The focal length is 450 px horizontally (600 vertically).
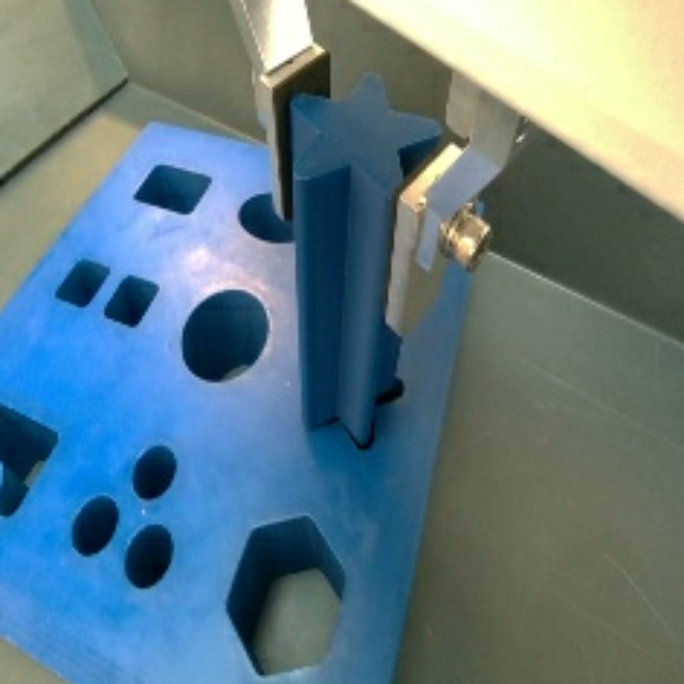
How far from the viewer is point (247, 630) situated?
193 mm

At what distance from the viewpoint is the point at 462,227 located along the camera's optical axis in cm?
10.4

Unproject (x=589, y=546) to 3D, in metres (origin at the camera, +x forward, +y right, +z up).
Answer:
(0.218, 0.118, -0.073)

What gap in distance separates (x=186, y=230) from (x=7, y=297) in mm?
155

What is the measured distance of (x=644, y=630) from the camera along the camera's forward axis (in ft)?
0.659

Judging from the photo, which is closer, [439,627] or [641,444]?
[439,627]

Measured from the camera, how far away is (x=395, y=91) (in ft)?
0.983

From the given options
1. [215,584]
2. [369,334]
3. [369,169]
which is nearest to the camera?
[369,169]

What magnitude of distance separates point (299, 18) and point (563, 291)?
22.8 cm

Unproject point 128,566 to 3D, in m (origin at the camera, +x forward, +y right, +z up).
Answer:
(0.173, -0.083, -0.065)

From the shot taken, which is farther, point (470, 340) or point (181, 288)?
point (470, 340)

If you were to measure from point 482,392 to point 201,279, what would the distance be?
162 mm

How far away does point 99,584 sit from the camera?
0.168 meters

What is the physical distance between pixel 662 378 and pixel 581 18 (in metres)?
0.249

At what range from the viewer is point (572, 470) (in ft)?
0.773

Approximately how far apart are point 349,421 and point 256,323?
0.285 ft

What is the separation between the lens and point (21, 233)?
1.106 feet

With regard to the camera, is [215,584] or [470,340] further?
[470,340]

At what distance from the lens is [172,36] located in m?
0.382

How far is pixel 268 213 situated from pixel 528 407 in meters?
0.174

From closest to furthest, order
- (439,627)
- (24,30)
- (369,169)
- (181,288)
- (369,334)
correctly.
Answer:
(369,169)
(369,334)
(439,627)
(181,288)
(24,30)

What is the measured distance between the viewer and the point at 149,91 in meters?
0.424

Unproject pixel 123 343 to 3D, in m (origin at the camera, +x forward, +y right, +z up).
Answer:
(0.220, -0.108, -0.001)
